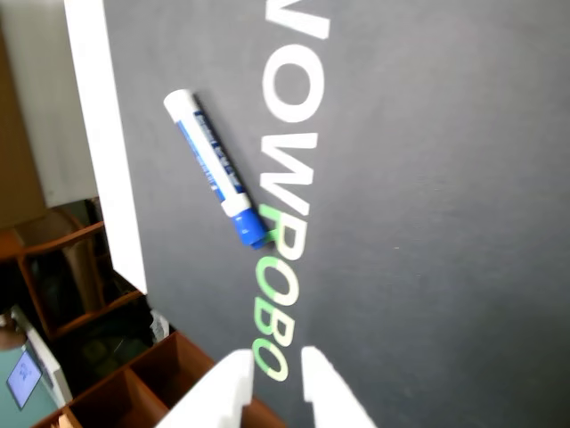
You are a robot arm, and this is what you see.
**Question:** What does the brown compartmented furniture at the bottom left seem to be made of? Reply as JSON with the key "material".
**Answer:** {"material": "wood"}

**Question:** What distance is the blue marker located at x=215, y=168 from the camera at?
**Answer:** 20.8cm

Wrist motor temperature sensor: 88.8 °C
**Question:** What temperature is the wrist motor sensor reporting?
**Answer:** The wrist motor sensor reports 88.8 °C.

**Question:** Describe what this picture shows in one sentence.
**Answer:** A blue and white marker lies on a dark grey surface printed with white and green letters, with the tips of a white gripper at the bottom and brown furniture in the background.

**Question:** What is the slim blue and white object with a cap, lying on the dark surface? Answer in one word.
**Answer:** Marker

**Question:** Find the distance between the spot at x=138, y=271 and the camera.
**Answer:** 37.9cm

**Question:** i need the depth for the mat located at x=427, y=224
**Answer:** 14.8cm

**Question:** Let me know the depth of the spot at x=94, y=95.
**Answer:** 30.5cm

